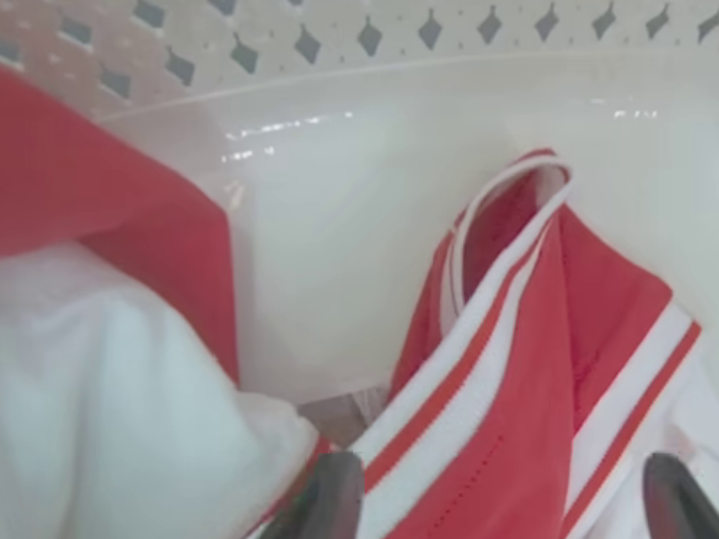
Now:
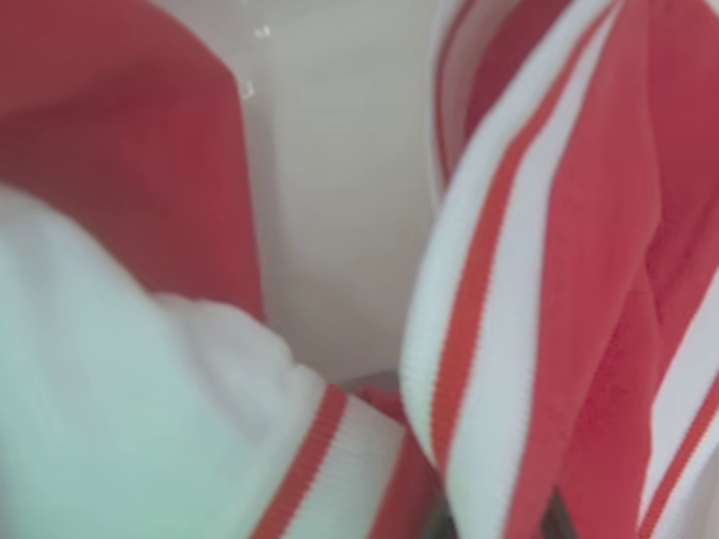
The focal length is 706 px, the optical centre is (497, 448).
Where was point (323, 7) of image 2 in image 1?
[286, 146]
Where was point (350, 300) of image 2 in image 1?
[293, 369]
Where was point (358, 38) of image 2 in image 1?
[312, 169]
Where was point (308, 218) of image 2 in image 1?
[263, 302]
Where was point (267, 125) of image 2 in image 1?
[236, 229]
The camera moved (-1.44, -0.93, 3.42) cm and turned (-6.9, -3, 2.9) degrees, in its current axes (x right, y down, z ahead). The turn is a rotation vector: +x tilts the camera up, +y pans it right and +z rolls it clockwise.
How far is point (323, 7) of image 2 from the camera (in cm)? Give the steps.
Match in image 1: (286, 146)
Lens distortion: too large to triangulate
Depth ≈ 13.4 cm
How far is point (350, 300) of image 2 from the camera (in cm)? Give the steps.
Match in image 1: (293, 369)
Lens distortion: small
Without the rotation = (293, 369) rotated by (6.9, 3, -2.9) degrees = (323, 293)
Shift in x = 323 - 350 = -27 px
Pixels from centre = 323 - 497 = -174 px
Depth = (focal length * move right - pixels from centre * move ahead) / shift = (706 * (-1.44) - (-174) * 3.42) / (-27) = (-1016.64 - (-595.08)) / (-27) = -421.56 / (-27) = 15.6 cm
